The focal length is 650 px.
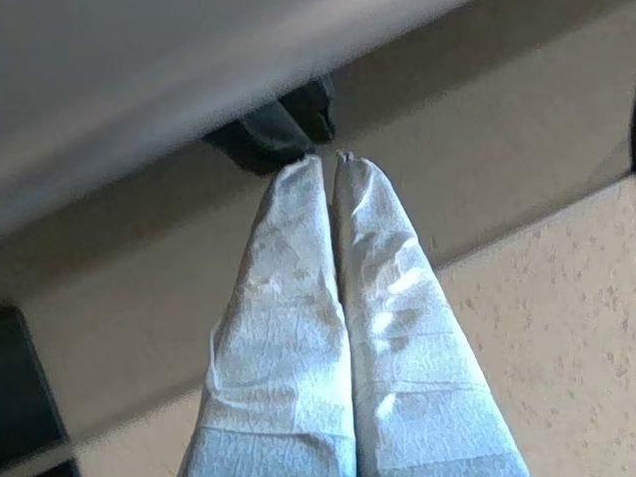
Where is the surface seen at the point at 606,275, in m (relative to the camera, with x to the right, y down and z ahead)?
(0.145, 0.018, 0.337)

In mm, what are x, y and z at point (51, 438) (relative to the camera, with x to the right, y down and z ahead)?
(-142, 106, 330)

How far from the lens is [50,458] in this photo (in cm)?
32.9

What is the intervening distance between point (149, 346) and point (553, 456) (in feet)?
0.687

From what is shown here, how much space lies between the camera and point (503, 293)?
0.340 m

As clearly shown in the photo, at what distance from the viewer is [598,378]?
328mm

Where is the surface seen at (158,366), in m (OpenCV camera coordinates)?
(-0.085, 0.068, 0.336)

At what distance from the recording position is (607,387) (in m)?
0.327

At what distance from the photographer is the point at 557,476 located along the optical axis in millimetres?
321

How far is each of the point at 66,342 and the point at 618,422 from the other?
0.282m

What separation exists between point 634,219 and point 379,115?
0.466 ft

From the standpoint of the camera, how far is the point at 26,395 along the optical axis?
332 mm

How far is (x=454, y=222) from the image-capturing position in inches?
13.17

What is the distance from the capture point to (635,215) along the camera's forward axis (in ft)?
1.117

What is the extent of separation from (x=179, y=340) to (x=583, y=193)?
226mm

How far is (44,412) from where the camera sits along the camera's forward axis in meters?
0.331
